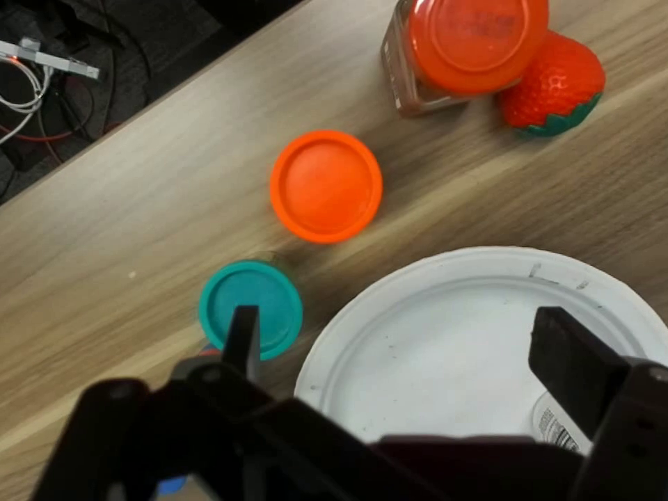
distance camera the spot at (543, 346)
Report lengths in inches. Somewhere near 6.1in.
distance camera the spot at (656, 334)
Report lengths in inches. Somewhere near 11.0in.
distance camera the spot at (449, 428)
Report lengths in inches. Somewhere near 12.4in.
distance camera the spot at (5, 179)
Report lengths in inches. Somewhere near 52.9in.
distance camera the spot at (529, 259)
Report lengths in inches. Somewhere near 10.6in.
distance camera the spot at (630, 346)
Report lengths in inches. Somewhere near 11.3in.
